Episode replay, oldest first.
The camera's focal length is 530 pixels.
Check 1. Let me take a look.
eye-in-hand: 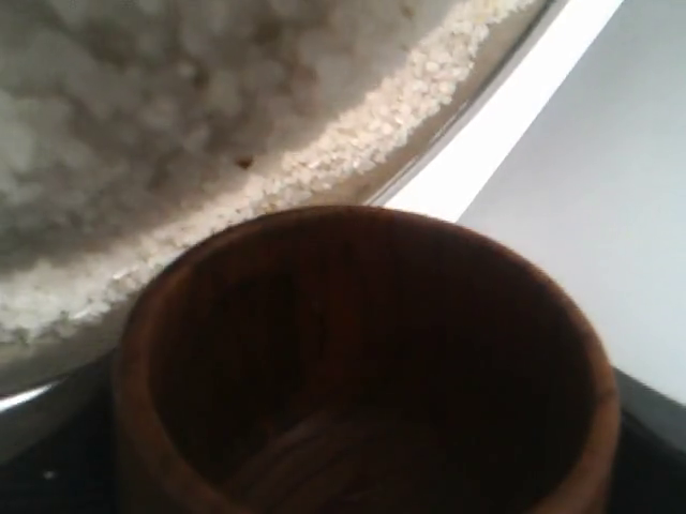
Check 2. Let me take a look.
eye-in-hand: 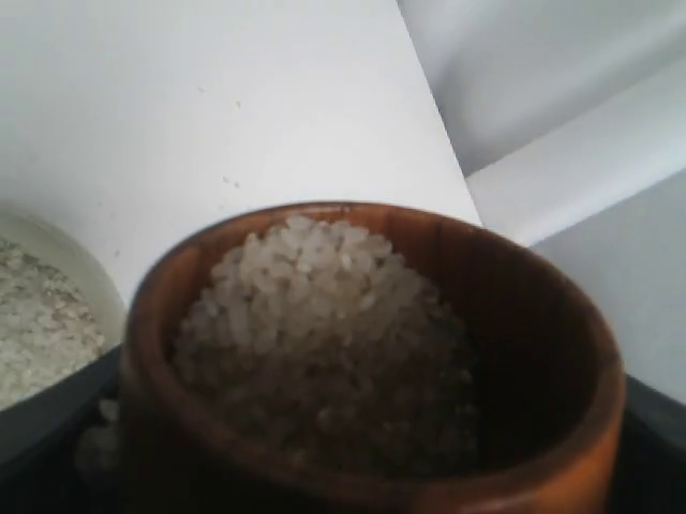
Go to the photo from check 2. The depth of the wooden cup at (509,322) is eleven centimetres.
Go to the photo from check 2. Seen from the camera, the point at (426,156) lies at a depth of fifty centimetres.
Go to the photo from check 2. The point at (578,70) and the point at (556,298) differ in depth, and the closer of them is the point at (556,298).
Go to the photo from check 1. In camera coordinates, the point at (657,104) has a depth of thirty-three centimetres.
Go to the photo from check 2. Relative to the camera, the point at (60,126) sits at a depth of thirty centimetres.
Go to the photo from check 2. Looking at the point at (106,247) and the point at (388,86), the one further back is the point at (388,86).
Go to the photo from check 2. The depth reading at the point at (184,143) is thirty-five centimetres.
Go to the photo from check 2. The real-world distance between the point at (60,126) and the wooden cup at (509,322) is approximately twenty-nine centimetres.
